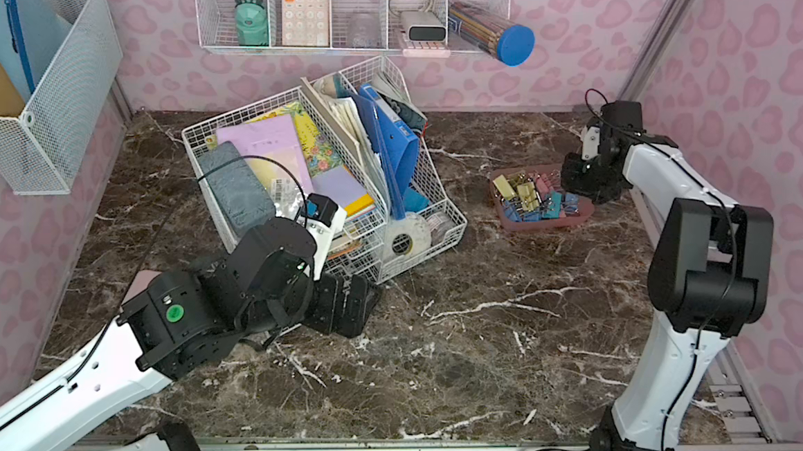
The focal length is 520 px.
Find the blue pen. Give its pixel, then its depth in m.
(19, 42), 0.689 m
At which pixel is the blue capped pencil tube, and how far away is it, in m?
(513, 44), 0.847 m
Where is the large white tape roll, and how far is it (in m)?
(419, 232), 0.949 m
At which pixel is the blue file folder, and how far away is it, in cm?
(394, 144), 89.5 cm
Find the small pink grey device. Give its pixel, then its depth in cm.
(423, 33), 90.8 cm
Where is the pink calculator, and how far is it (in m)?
(304, 1), 0.963 m
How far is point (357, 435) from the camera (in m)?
0.796
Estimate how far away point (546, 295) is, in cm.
93.6
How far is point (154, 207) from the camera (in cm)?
106.6
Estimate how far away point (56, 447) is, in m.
0.421
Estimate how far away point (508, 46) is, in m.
0.846
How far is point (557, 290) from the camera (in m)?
0.944
